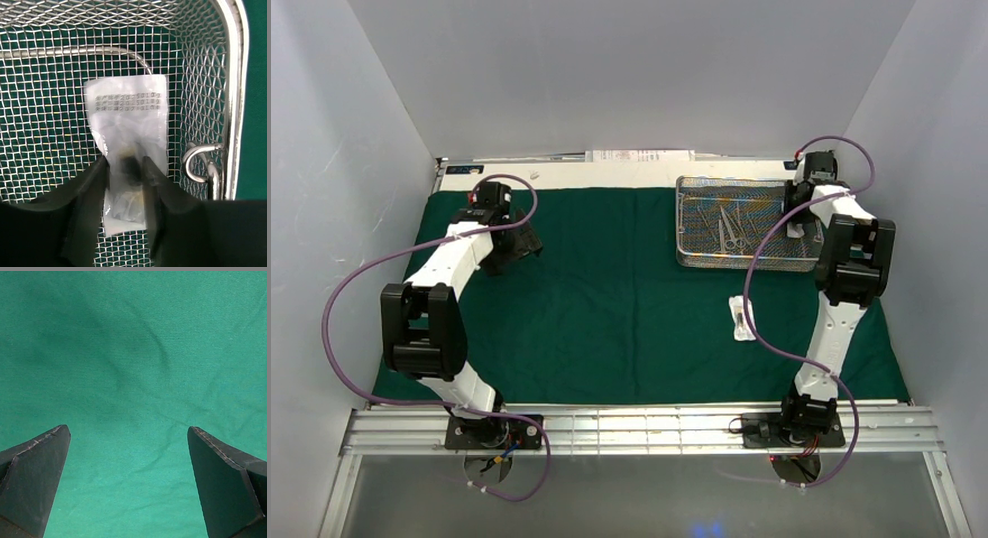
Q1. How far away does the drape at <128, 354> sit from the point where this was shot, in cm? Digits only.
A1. 20.2

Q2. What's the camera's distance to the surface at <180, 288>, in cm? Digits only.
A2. 18.3

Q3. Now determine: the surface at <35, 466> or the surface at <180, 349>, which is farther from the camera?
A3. surface at <180, 349>

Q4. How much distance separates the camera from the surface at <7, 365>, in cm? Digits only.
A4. 19.2

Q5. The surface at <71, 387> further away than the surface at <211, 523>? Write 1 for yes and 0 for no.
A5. 1

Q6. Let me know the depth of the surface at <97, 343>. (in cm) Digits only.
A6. 19.4

